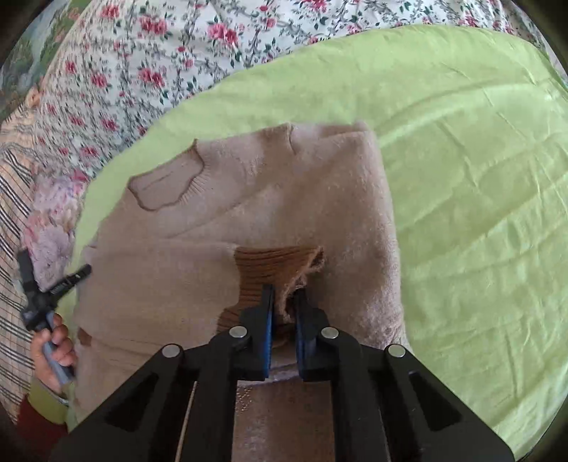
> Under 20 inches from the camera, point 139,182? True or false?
True.
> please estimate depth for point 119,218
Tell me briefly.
The distance between the lens and point 119,218 is 11.5 inches.
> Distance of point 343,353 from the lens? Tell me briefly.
Seen from the camera, point 343,353 lies at a depth of 2.6 inches.
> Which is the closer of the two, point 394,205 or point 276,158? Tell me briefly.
Of point 394,205 and point 276,158, the camera is closer to point 394,205.
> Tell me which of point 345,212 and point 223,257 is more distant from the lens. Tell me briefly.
When point 345,212 and point 223,257 are compared by camera distance, the farther is point 223,257.
